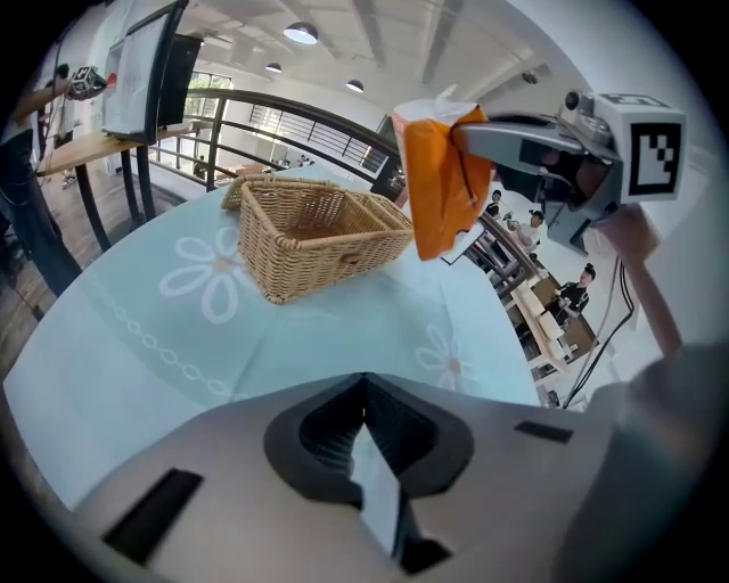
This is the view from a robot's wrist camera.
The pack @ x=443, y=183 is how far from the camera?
142mm
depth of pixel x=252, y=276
188mm
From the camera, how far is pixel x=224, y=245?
195mm
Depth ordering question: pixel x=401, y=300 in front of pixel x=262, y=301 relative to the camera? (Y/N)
N
